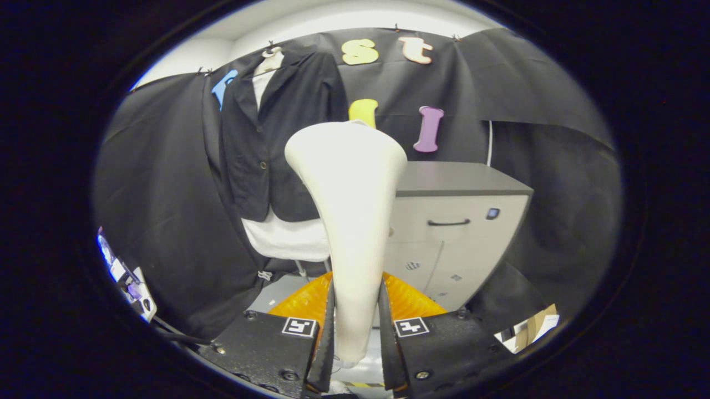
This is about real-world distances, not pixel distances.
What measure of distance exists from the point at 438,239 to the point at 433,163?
34.7cm

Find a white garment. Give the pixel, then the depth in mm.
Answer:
[285, 238], 574 mm

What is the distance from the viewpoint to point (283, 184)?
0.48 m

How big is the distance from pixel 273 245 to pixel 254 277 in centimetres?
104.1

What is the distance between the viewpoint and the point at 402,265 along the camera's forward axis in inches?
19.58

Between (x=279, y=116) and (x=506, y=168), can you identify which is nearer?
(x=279, y=116)

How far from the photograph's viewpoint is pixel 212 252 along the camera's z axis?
92.4 cm

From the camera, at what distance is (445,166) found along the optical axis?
0.58 metres

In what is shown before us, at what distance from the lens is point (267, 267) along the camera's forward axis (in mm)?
1382

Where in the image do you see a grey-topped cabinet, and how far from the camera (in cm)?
(460, 221), 41.5 cm

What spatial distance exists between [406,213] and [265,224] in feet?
1.48

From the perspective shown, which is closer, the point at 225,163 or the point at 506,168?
the point at 225,163

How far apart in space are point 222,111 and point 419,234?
762mm

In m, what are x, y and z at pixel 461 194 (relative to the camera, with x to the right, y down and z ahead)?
(0.239, -0.034, 0.379)

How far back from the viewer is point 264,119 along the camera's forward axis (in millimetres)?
406

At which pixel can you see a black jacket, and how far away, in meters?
(277, 138), 0.432 meters

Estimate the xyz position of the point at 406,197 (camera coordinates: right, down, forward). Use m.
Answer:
(0.104, -0.024, 0.392)

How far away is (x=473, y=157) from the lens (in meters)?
0.84

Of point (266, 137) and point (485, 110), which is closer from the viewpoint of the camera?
point (266, 137)

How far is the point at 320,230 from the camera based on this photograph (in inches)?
21.93

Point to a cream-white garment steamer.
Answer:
(349,221)
